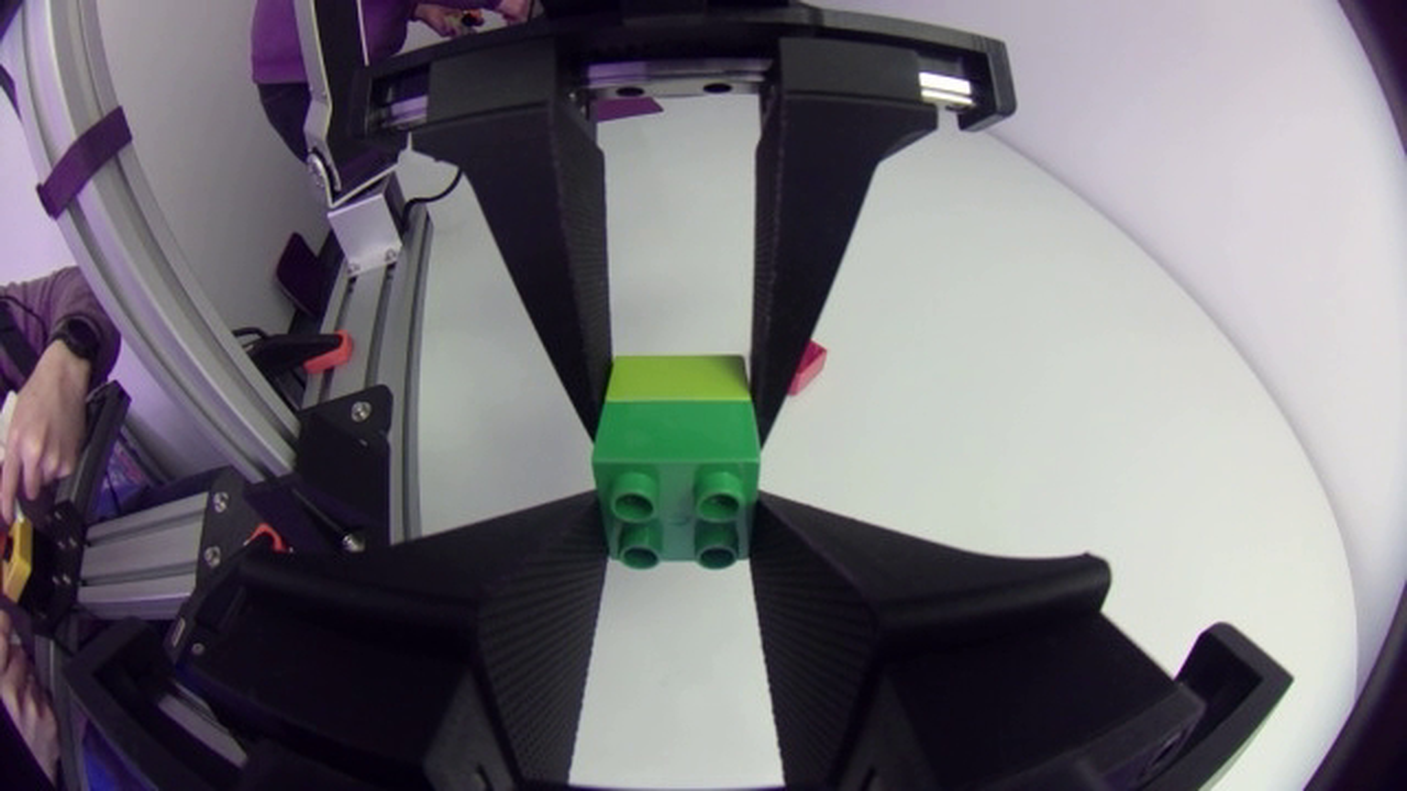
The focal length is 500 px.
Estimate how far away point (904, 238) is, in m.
0.44
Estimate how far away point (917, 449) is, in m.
0.28
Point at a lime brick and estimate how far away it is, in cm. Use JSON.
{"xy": [680, 385], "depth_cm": 11.0}
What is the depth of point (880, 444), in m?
0.29
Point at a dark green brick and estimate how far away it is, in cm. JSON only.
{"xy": [678, 482], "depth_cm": 9.2}
